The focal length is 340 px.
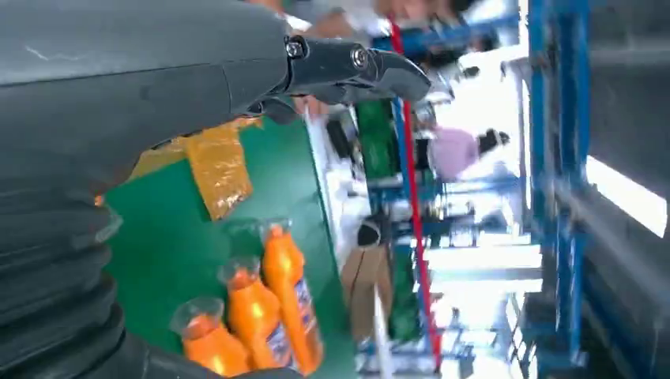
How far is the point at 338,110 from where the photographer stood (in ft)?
3.388

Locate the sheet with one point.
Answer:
[217,166]
